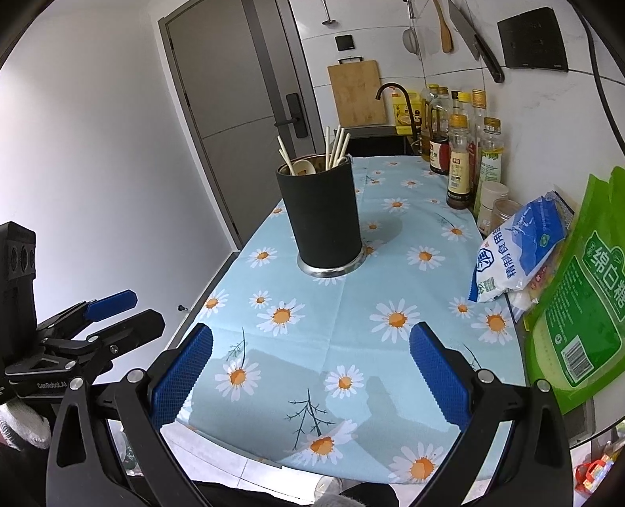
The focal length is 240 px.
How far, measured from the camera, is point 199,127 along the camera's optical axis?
1413 millimetres

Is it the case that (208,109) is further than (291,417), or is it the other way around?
(208,109)

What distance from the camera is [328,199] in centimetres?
30.8

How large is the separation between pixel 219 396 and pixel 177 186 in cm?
160.8

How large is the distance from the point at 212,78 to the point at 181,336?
5.694 feet

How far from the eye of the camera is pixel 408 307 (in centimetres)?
29.6

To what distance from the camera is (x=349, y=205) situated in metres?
0.331

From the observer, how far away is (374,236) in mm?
436

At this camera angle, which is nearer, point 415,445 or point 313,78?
point 415,445

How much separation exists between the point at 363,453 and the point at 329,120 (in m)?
1.395

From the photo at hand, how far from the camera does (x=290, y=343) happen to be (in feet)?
0.956

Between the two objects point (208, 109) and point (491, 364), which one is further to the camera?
point (208, 109)

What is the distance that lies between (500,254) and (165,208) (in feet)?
5.559

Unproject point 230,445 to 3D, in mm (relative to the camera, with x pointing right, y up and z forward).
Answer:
(-88, -206, 189)

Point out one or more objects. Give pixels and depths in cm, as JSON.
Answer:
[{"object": "spoon", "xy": [302, 167], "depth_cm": 37.0}]

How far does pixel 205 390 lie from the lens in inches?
9.82

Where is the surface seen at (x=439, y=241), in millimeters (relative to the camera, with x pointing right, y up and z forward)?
(221, 22, 382)

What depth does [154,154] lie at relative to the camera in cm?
123.9
